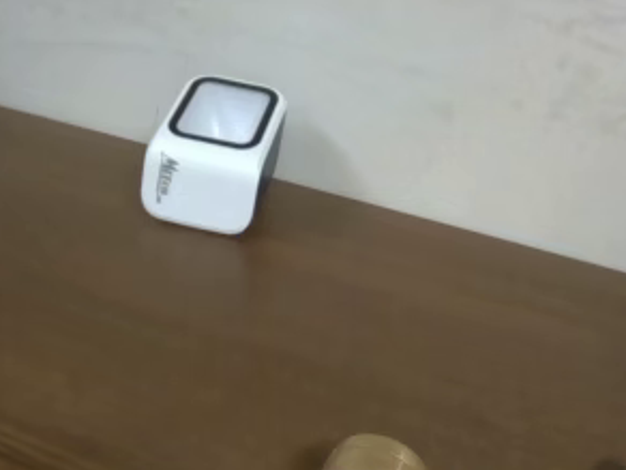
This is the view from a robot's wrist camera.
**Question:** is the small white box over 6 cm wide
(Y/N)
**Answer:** Y

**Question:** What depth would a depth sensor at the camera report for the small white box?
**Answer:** 54.0 cm

